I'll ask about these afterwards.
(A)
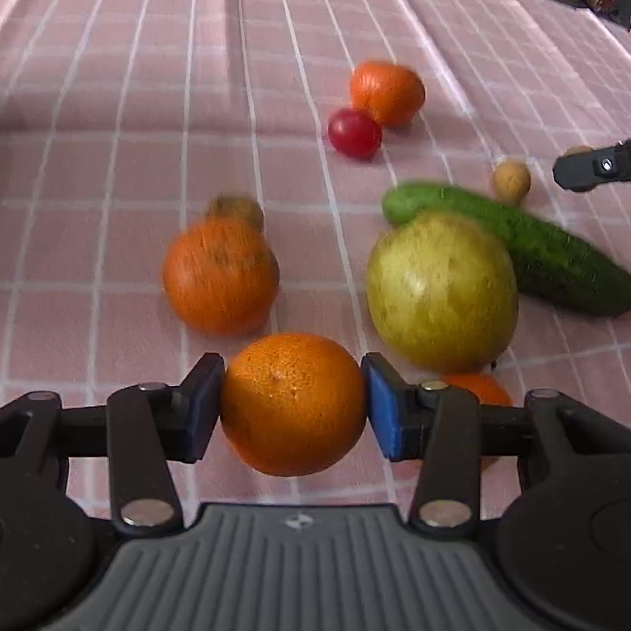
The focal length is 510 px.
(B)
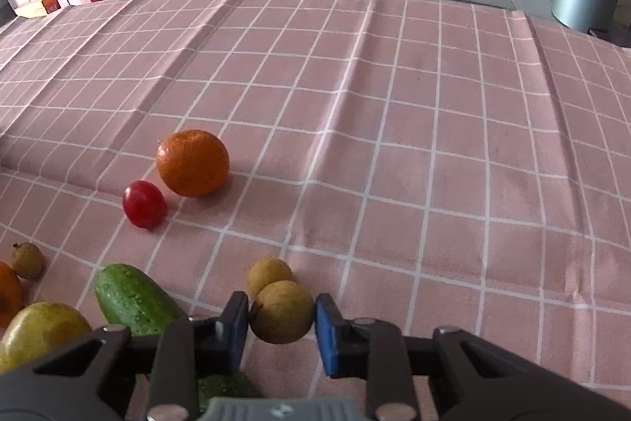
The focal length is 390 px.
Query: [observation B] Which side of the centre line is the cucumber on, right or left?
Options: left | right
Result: left
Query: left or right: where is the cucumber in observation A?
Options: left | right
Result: right
